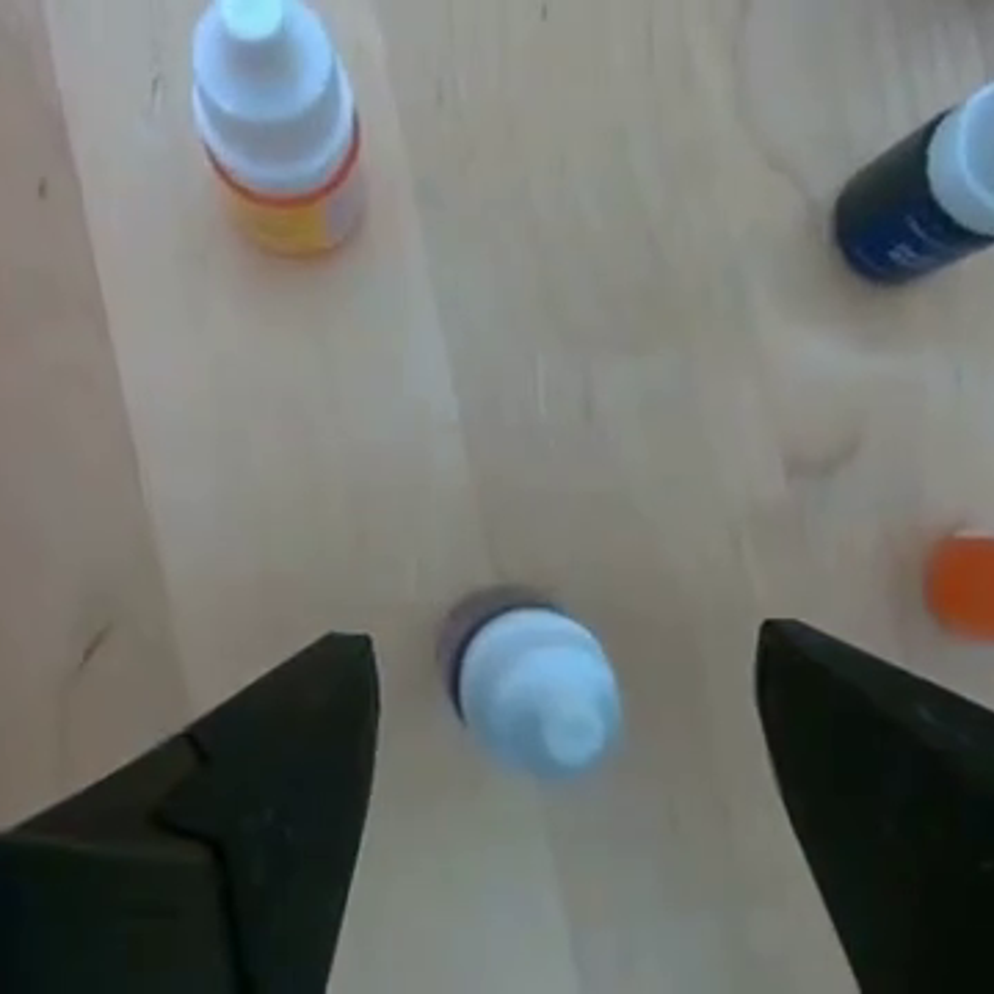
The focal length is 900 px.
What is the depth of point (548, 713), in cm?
9.7
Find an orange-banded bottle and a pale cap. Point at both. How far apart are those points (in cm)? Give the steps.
Orange-banded bottle: at (274, 111), depth ≈ 8.9 cm
Pale cap: at (531, 680), depth ≈ 9.9 cm
Difference in the image plane ≈ 6.4 cm
Depth difference = 9.9 - 8.9 = 1.0 cm
Straight-line distance = √(difference in the image plane² + depth difference²) = √(6.4² + 1.0²) = 6.5 cm
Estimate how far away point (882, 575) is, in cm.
14.4
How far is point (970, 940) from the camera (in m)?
0.068
